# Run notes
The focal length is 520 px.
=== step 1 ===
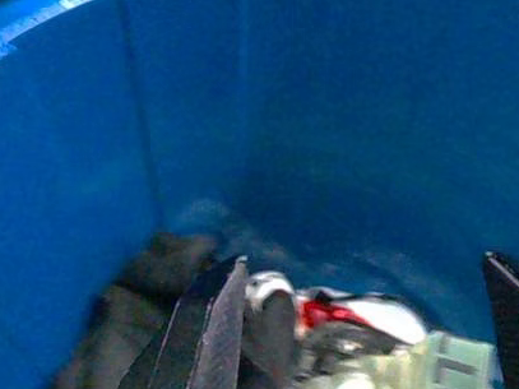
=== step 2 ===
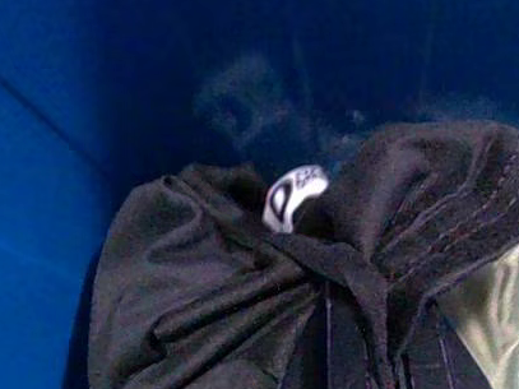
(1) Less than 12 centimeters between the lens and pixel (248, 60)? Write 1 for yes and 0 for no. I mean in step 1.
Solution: 0
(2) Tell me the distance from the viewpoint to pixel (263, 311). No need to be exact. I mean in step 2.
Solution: 11 centimeters
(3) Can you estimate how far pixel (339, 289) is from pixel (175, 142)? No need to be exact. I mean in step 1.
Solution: 16 centimeters
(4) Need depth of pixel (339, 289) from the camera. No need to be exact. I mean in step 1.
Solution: 33 centimeters
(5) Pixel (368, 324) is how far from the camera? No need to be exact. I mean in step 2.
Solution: 8 centimeters
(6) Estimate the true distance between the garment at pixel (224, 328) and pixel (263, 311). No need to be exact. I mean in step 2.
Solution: 1 centimeter
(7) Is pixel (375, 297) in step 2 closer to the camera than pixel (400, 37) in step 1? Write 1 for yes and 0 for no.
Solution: 1
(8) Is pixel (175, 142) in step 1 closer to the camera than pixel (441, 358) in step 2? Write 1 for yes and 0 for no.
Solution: 0
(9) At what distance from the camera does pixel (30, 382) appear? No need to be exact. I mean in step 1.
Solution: 18 centimeters
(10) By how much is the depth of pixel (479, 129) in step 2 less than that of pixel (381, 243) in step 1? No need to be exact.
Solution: 21 centimeters
